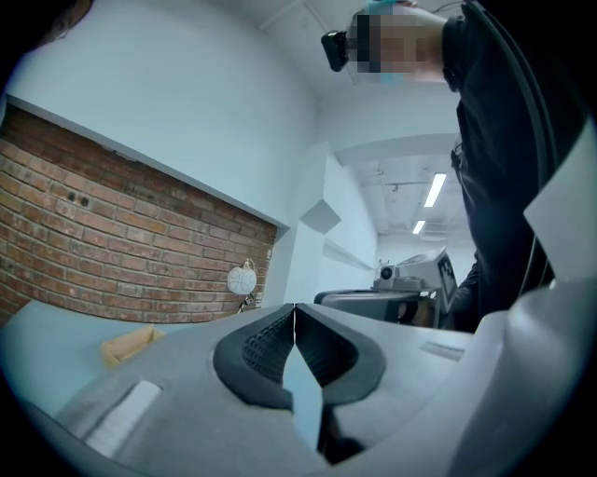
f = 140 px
the surface at (229, 267) distance from the surface at (384, 205) - 403.1 centimeters
farther from lens, the surface at (348, 216) or the surface at (186, 131) - the surface at (348, 216)
the surface at (290, 173) range from camera - 94.8 centimeters
the surface at (257, 239) distance from lens - 92.8 centimeters
the surface at (384, 205) depth estimate - 343.6 centimeters
depth reading for the surface at (229, 267) - 77.1 centimeters
the surface at (297, 362) depth - 49.3 centimeters
